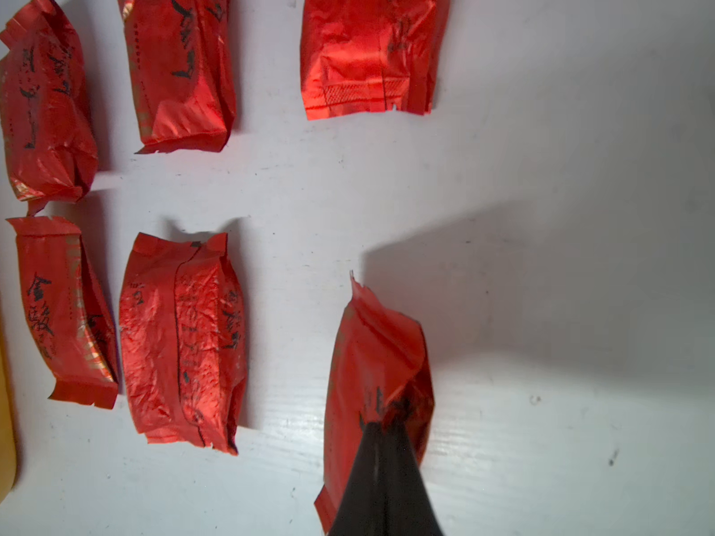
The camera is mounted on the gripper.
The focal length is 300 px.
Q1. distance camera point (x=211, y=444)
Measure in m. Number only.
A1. 0.156

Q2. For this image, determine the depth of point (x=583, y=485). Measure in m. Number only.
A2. 0.110

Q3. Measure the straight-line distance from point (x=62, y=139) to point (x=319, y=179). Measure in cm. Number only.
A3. 13.4

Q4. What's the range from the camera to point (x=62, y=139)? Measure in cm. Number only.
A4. 16.2

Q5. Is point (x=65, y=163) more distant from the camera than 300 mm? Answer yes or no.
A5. no

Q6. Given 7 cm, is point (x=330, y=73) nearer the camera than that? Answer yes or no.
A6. no

